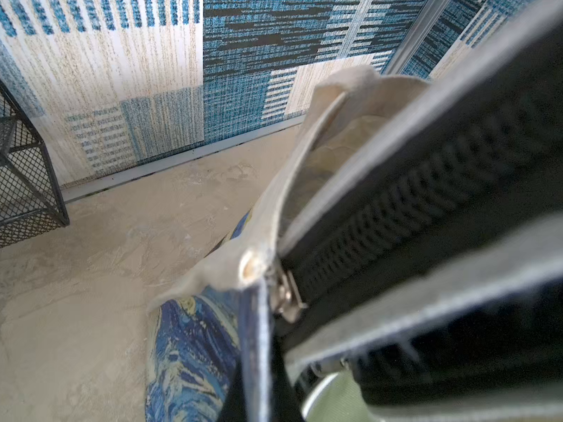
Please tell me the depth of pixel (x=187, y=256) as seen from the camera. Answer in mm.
About 329 mm.
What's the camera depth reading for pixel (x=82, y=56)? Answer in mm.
About 241 mm.
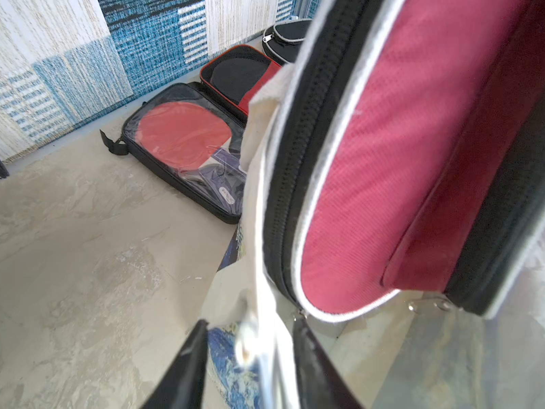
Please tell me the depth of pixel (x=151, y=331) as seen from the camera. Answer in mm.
About 283 mm.
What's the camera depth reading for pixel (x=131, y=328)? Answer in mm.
About 280 mm.
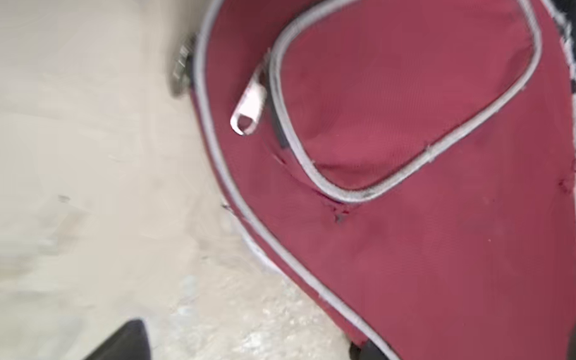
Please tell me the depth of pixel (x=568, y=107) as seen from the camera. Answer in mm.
About 207 mm.
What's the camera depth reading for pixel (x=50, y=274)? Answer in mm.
About 210 mm.
